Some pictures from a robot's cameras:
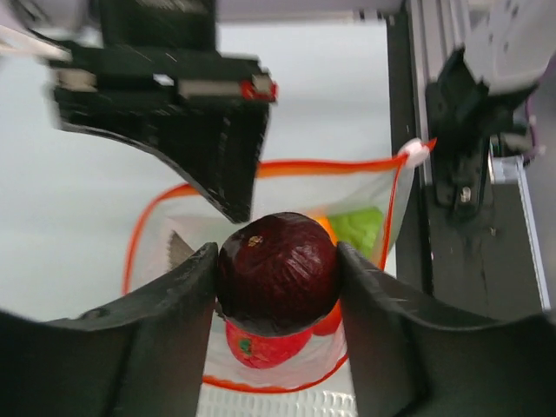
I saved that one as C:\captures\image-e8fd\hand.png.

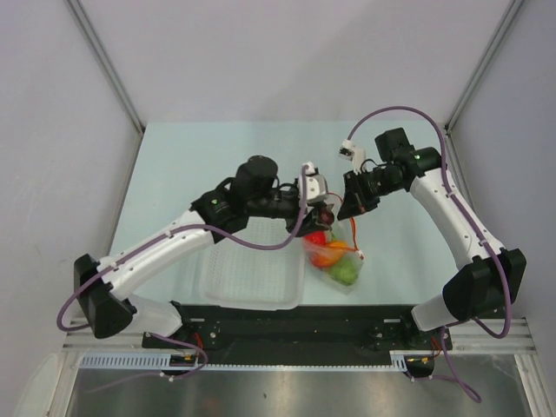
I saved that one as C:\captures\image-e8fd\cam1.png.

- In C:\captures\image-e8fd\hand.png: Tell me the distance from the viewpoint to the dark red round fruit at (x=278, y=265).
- 117mm
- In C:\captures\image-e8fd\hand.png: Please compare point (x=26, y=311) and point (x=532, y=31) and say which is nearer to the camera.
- point (x=532, y=31)
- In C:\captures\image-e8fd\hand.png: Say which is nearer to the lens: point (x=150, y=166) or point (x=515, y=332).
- point (x=515, y=332)
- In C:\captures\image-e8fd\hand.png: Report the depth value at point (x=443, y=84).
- 371mm
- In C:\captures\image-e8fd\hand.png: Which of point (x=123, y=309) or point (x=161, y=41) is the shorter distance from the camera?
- point (x=123, y=309)
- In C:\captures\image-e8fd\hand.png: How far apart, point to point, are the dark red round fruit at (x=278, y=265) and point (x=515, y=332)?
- 84mm
